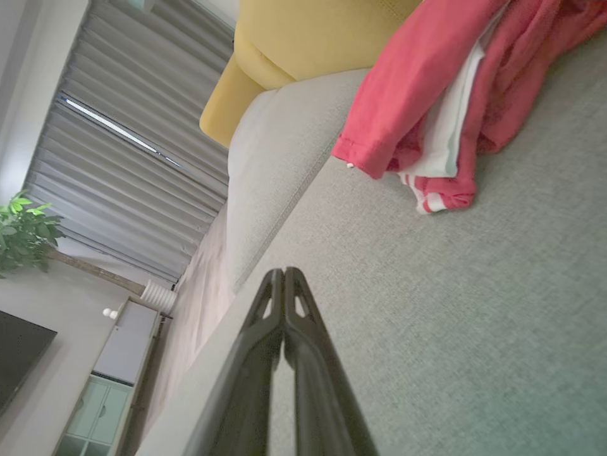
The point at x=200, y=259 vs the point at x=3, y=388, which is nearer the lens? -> The point at x=3, y=388.
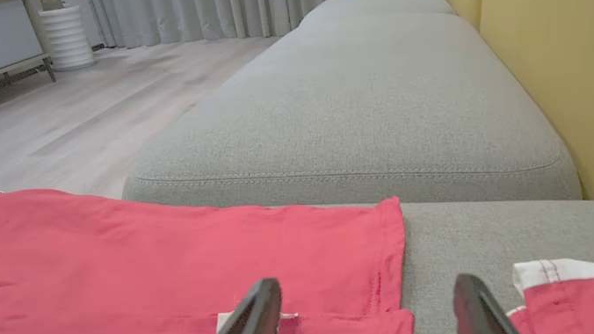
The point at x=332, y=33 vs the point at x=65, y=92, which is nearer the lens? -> The point at x=332, y=33.
